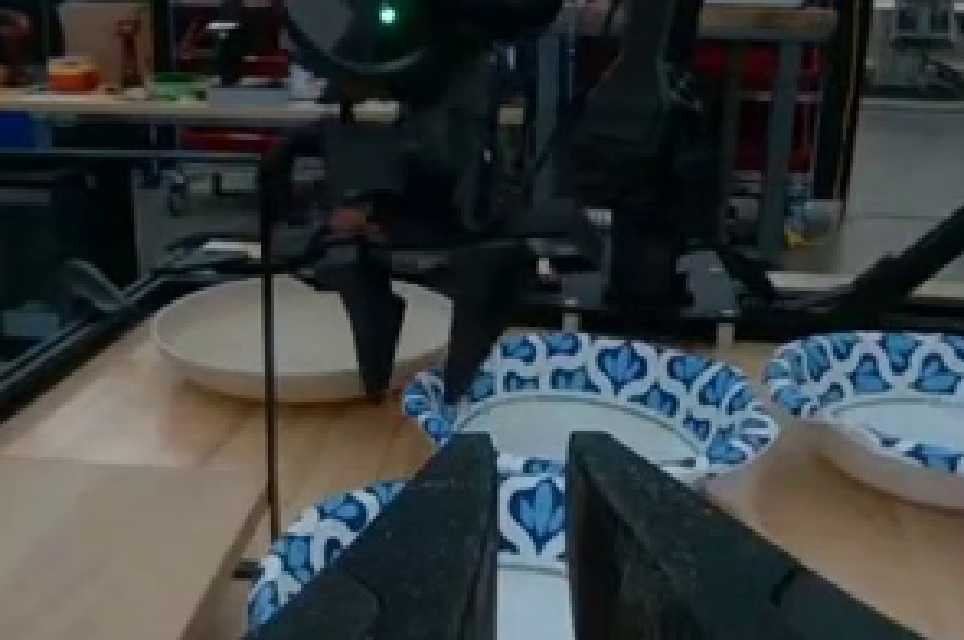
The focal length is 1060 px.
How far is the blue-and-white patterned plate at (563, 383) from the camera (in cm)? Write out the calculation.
Actual span ≈ 18.4 cm
Edge pixels: (407, 395), (769, 415)
Apparent span = sqrt((769 - 407)^2 + (415 - 395)^2) = 363 px
Distance from the camera = focal length * actual span / apparent span = 1060 * 18.4 / 363 = 53.7 cm
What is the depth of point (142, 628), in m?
0.339
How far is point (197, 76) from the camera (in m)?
3.198
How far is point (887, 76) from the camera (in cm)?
435.9
